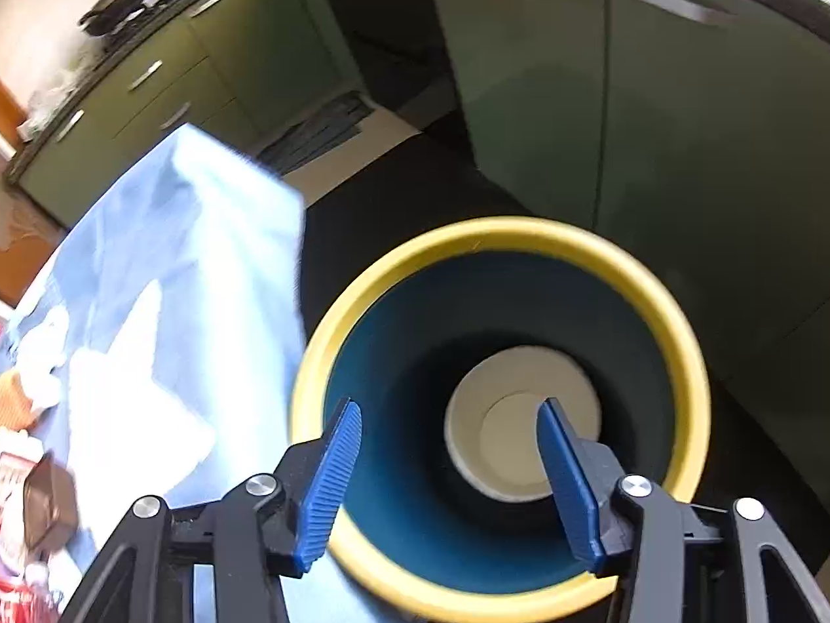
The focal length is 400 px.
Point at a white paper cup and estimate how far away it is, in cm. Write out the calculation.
Pixel: (504, 431)
Edge pixels: (467, 481), (572, 359)
Size in pixels = sqrt((572 - 467)^2 + (481 - 359)^2) = 161 px
Real size: about 13.8 cm
Distance = focal length * real size / size in pixels = 400 * 13.8 / 161 = 34.3 cm
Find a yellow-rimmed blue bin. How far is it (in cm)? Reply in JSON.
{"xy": [668, 300], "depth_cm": 20.0}
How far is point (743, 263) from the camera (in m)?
0.461
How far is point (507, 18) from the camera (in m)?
0.517
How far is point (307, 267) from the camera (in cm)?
114.9
